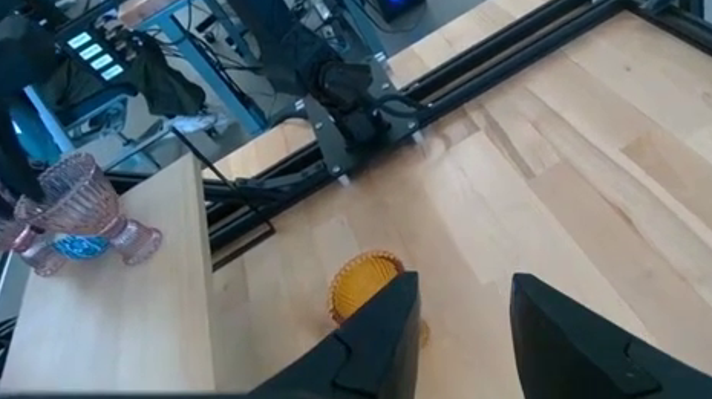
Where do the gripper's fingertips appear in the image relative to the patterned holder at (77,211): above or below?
Below
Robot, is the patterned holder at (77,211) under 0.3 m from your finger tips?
No
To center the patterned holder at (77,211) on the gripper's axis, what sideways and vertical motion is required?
Left: 0.298 m / down: 0.089 m
